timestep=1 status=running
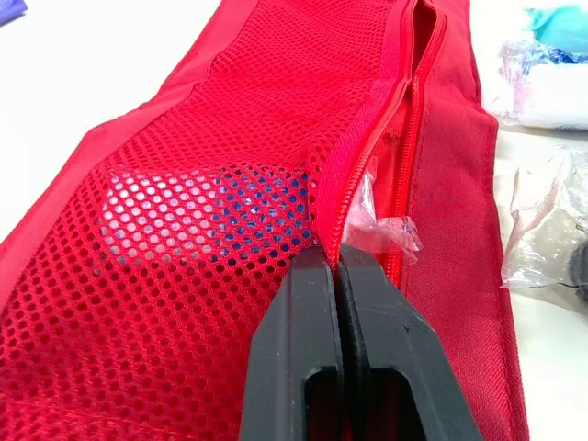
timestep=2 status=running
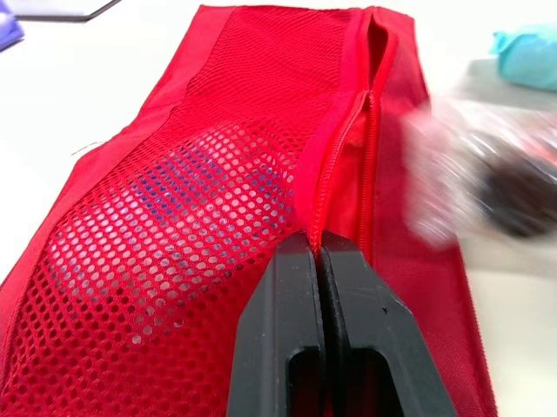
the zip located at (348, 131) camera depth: 13 cm.
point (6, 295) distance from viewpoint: 12 cm.
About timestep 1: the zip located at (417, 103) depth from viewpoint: 15 cm.
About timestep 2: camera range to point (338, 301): 6 cm.
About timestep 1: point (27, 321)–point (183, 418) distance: 5 cm.
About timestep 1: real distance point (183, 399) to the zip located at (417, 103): 14 cm.
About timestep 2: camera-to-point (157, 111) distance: 20 cm.
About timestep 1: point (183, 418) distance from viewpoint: 8 cm.
